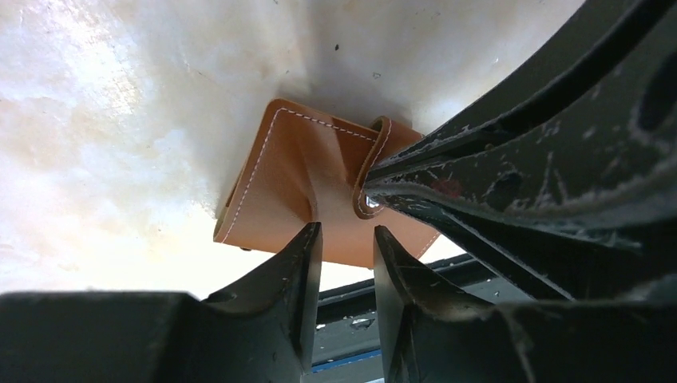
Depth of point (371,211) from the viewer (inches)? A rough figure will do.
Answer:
6 in.
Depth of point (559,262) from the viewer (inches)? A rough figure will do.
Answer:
3 in.
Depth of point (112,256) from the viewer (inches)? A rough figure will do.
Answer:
6 in.
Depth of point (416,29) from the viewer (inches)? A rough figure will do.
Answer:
5 in.
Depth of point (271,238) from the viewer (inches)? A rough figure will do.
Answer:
6 in.
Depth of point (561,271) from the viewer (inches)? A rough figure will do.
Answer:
3 in.
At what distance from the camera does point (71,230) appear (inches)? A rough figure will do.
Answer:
It's roughly 6 in from the lens.
